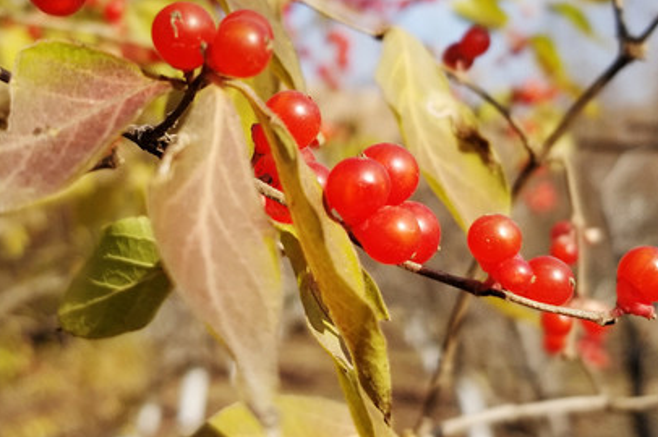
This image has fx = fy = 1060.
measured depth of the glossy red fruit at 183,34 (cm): 11.1
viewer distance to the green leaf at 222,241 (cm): 10.0
